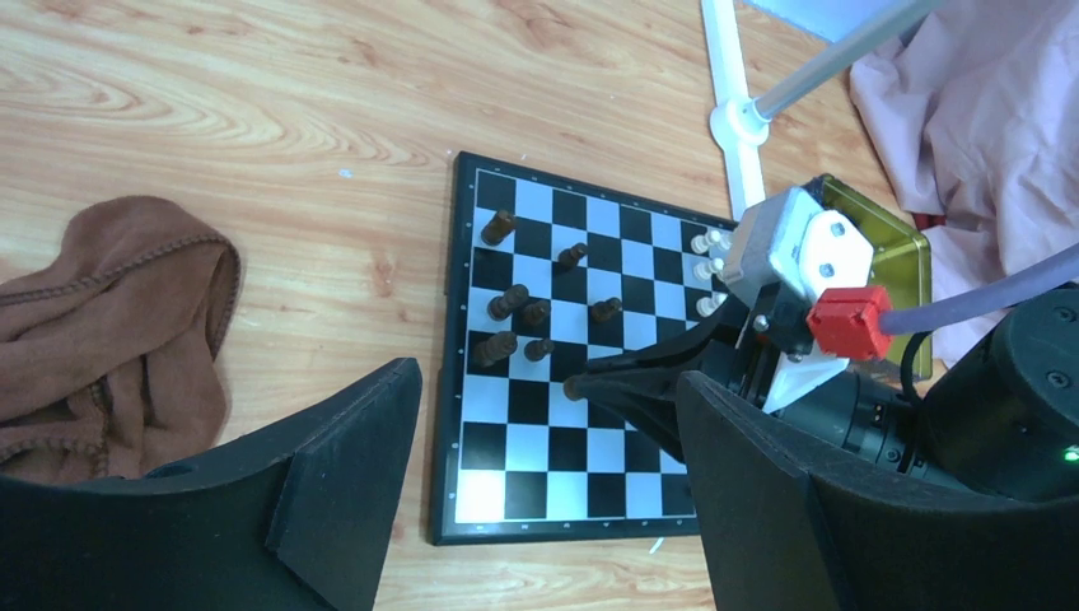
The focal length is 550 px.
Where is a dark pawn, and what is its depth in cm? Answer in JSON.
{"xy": [510, 299], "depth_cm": 36.8}
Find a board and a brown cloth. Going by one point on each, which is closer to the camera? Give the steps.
Board: at (552, 474), depth ≈ 38.6 cm
Brown cloth: at (113, 318), depth ≈ 27.5 cm
Comparison: 27.5 < 38.6
Closer: brown cloth
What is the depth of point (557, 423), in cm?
39.7
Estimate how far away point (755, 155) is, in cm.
55.5
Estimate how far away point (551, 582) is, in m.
0.383
